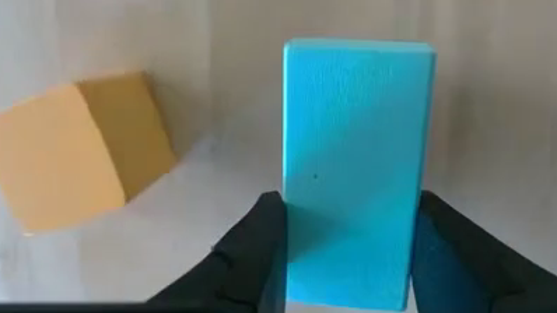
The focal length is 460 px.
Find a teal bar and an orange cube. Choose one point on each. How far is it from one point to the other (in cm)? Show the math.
Teal bar: at (356, 168), depth ≈ 9.2 cm
Orange cube: at (73, 148), depth ≈ 10.2 cm
Difference in the image plane ≈ 6.3 cm
Depth difference = 10.2 − 9.2 = 1.0 cm
Straight-line distance = √(difference in the image plane² + depth difference²) = √(6.3² + 1.0²) = 6.4 cm
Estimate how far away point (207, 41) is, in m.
0.124
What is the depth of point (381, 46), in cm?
8.8
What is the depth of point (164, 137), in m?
0.128
